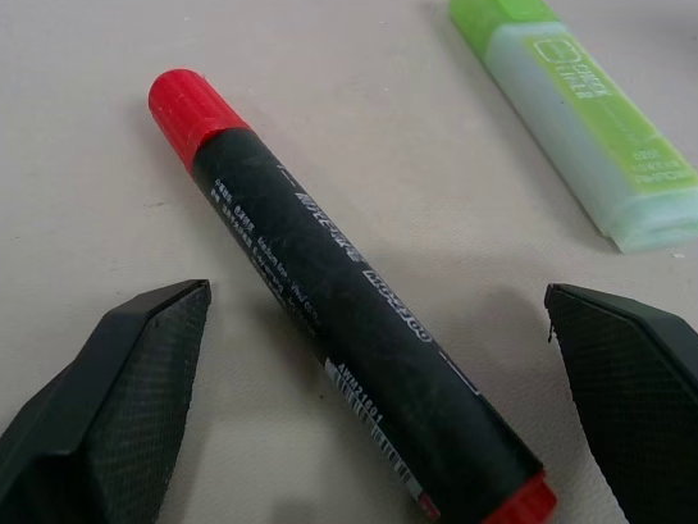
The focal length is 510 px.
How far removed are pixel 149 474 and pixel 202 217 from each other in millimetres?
65

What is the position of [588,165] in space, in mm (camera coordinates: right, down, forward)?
(57, -23, 120)

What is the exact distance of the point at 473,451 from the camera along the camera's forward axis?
3.04 inches

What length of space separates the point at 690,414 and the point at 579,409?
28 millimetres

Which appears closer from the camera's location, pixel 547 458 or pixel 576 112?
pixel 547 458

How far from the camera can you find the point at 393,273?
4.43 inches

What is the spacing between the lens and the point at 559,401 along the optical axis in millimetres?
97

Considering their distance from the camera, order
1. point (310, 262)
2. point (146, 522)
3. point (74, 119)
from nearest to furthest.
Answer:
point (146, 522) < point (310, 262) < point (74, 119)

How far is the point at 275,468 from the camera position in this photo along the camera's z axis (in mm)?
90

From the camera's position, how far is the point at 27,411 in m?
0.060

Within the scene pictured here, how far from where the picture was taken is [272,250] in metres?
0.099

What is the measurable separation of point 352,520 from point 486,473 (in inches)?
1.02

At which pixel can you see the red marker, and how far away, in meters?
[336,297], 0.090 meters

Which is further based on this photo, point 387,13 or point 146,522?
point 387,13

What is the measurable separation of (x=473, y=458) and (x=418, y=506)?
0.019 m

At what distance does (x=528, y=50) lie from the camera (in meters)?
0.140

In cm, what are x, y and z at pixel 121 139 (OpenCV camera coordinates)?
(-6.0, -3.2, 13.1)

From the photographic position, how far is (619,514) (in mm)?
87
